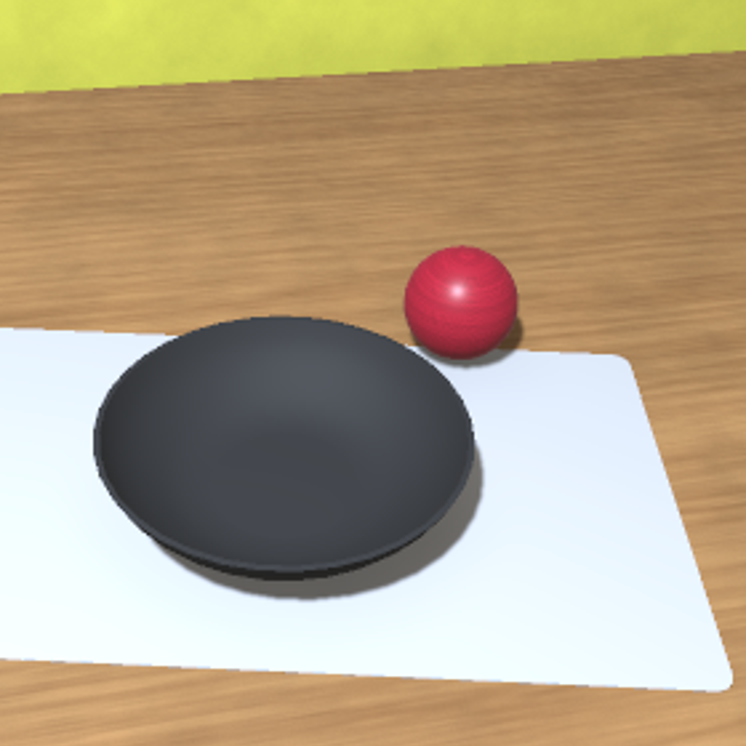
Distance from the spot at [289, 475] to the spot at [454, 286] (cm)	14.3
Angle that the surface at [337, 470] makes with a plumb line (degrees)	90
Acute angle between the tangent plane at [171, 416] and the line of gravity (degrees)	52
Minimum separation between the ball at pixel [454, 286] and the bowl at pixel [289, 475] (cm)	3.3
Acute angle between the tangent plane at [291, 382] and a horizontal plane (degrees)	37
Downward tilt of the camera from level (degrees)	38
